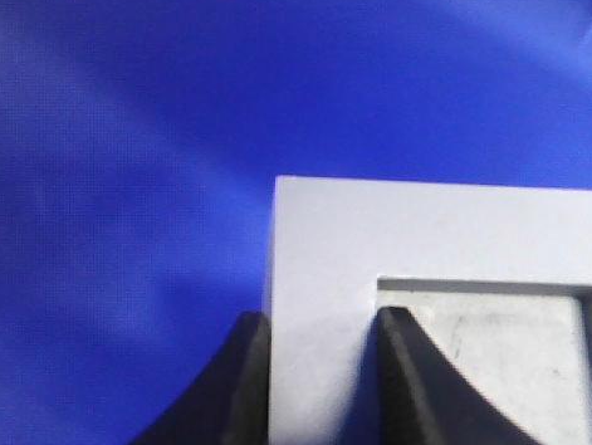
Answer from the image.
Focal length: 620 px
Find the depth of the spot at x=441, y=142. 26.0 cm
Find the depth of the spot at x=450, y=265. 11.4 cm
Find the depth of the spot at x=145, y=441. 7.7 cm
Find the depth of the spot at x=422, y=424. 8.2 cm
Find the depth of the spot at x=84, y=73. 37.7 cm
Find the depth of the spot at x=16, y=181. 33.4 cm
